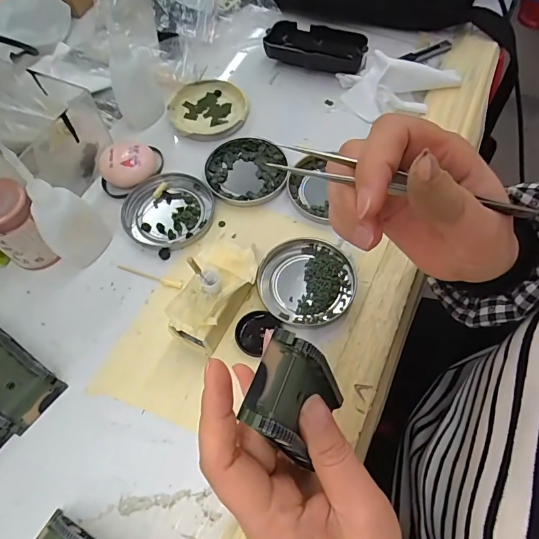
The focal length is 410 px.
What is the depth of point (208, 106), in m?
0.418
